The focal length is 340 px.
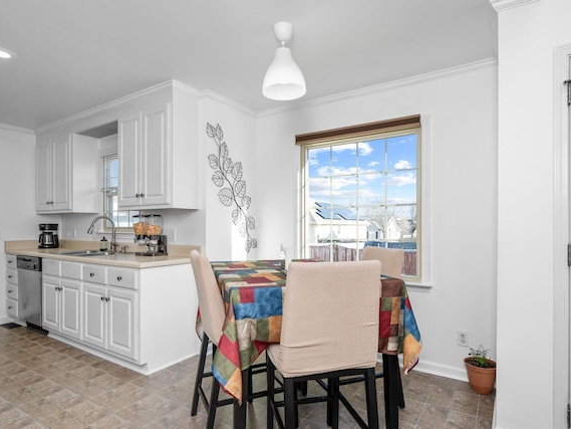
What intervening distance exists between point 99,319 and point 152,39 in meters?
2.34

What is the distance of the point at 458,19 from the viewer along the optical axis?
6.98ft

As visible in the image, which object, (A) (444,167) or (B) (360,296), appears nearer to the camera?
(B) (360,296)

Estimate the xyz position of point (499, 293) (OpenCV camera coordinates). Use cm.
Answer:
(117, 43, 186)

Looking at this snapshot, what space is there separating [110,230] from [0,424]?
2.43m

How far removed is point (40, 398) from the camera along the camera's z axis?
2.40 m

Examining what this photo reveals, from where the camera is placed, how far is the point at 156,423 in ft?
6.84

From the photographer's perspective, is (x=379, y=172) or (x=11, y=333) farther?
(x=11, y=333)

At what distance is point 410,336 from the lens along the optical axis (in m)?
1.78

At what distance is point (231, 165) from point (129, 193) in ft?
3.41

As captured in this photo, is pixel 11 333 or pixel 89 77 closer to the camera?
pixel 89 77

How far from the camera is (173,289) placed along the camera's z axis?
9.91 feet

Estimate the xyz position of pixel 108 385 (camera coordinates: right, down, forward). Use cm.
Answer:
(-132, 128, 259)

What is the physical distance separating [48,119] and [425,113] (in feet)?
13.9

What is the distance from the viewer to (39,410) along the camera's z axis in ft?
7.39

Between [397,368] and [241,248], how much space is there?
211cm

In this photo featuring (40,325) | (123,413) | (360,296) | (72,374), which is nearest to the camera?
(360,296)

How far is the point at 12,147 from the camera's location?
14.5ft

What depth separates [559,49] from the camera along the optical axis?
1.73 m

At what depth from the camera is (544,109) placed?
1.76m

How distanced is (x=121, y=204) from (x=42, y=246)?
1.87 meters

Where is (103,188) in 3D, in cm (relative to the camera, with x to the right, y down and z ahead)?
(-227, -33, 433)

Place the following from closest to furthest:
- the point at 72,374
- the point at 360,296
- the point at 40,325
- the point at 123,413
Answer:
the point at 360,296, the point at 123,413, the point at 72,374, the point at 40,325
